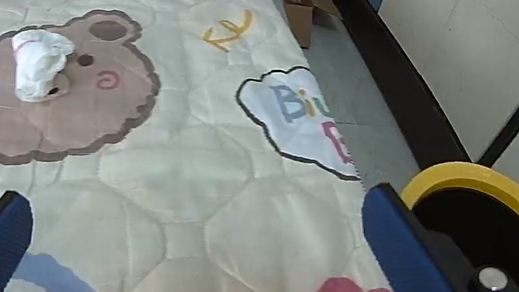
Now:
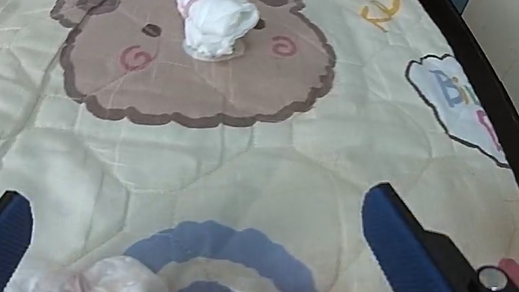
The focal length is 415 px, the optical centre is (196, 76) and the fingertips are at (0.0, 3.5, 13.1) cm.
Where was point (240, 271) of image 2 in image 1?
[31, 289]
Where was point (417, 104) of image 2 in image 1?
[243, 124]
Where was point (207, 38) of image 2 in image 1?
[26, 82]
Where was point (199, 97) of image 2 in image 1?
[20, 136]
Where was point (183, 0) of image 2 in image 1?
[15, 47]
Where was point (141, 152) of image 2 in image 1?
out of view
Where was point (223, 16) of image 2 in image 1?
[35, 62]
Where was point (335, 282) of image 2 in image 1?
out of view
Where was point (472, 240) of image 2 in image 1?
[289, 262]
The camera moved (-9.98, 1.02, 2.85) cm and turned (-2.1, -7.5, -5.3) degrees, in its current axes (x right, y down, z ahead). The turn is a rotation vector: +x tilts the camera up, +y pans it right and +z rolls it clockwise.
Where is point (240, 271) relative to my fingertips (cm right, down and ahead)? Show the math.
Same point in image 1: (31, 289)
Lens distortion: too large to triangulate
Depth ≈ 18.8 cm
Right of the camera ≈ 2.2 cm
Down from the camera ≈ 9.6 cm
From the fingertips = (right, down, depth) − fingertips = (2.2, 9.6, 18.8) − (0.0, 3.5, 13.1) = (2.2, 6.1, 5.7) cm
Between the fingers? no
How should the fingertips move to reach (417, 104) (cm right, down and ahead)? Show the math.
Same point in image 1: (243, 124)
Lens distortion: too large to triangulate
Depth ≈ 30.2 cm
Right of the camera ≈ 18.0 cm
Down from the camera ≈ 2.3 cm
From the fingertips = (right, down, depth) − fingertips = (18.0, 2.3, 30.2) − (0.0, 3.5, 13.1) = (18.0, -1.2, 17.1) cm
Between the fingers? no
